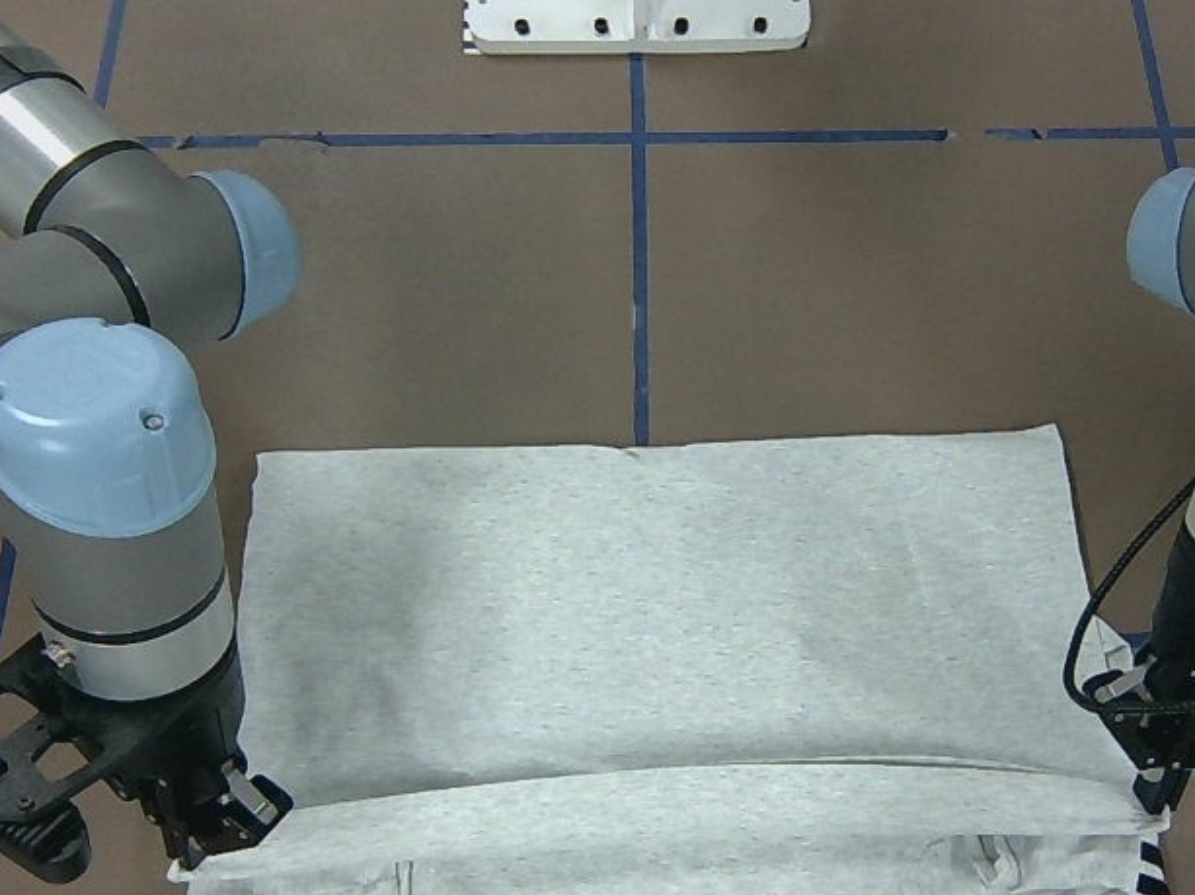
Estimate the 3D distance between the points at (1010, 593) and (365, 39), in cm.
63.5
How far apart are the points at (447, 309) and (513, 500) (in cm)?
16.0
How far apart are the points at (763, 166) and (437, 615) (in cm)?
41.1
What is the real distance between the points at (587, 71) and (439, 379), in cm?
27.9
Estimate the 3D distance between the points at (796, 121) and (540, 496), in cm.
36.2
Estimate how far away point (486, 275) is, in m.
0.945
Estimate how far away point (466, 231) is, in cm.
96.2
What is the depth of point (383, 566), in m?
0.838
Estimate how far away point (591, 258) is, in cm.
95.9
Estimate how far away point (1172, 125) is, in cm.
102.3
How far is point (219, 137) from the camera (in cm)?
98.0
